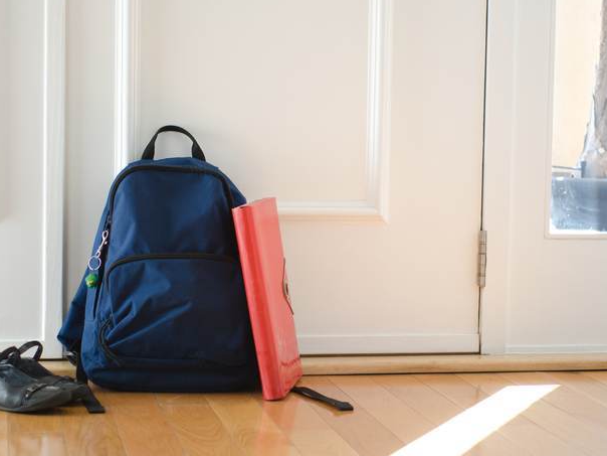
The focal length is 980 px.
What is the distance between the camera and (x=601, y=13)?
2.24 m

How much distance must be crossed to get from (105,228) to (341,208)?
1.68 ft

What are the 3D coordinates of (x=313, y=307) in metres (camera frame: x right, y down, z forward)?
(0.02, 0.17, 2.12)

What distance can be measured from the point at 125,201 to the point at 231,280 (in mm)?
252

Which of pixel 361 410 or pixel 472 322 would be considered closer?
pixel 361 410

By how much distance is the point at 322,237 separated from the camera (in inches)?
83.2

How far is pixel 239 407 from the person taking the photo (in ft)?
5.84

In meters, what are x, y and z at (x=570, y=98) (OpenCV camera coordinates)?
(0.60, -0.29, 2.23)

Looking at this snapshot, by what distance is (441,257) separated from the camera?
2182 millimetres

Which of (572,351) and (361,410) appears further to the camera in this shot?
(572,351)

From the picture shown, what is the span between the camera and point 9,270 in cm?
198

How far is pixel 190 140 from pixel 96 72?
0.23 metres

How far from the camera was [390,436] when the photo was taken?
1605 mm

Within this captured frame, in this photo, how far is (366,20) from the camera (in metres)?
2.11

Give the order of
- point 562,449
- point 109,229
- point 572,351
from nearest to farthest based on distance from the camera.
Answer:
point 562,449, point 109,229, point 572,351

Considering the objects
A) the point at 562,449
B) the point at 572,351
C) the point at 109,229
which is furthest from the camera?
the point at 572,351

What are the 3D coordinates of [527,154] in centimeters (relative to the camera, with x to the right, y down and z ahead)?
(50, -16, 221)

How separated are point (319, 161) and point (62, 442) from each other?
2.83 ft

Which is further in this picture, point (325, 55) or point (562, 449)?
point (325, 55)

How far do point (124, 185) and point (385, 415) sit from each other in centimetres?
65

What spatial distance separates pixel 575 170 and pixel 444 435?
0.88 meters

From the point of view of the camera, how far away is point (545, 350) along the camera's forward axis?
223 centimetres

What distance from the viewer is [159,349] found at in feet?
6.02
